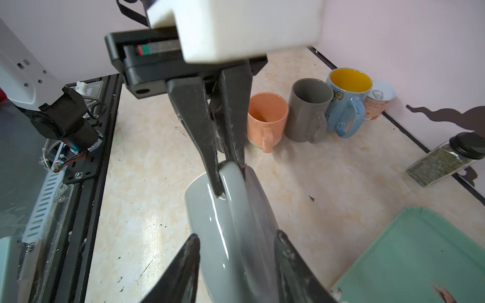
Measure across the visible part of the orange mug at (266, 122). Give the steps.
Real span ~ 12.4 cm
Opposite edges: (262, 148), (271, 92)
Span in the image = sqrt((271 - 262)**2 + (148 - 92)**2) = 57 px
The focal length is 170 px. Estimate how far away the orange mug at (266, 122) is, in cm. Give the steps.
Depth = focal length * real span / span in the image = 170 * 12.4 / 57 = 37.0 cm
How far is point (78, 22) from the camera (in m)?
0.508
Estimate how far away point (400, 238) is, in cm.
28.4
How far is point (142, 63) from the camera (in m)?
0.091
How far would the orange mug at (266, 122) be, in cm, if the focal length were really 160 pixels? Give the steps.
Depth = focal length * real span / span in the image = 160 * 12.4 / 57 = 34.8 cm
